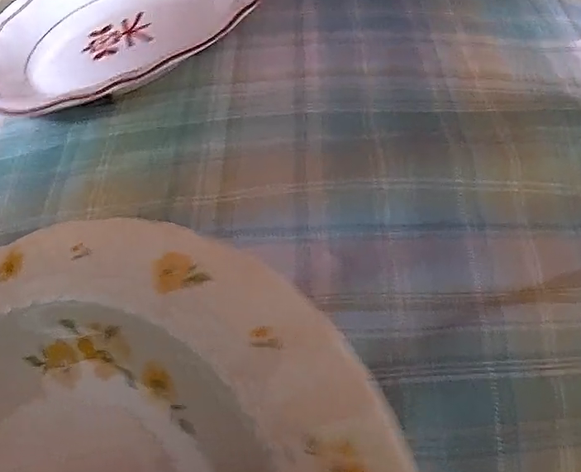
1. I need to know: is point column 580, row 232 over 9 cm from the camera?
yes
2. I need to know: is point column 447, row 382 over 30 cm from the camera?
no
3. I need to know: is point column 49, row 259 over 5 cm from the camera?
yes
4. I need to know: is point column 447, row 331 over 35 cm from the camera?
no
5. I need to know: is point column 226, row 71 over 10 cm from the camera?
yes
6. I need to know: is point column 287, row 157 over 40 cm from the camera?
no
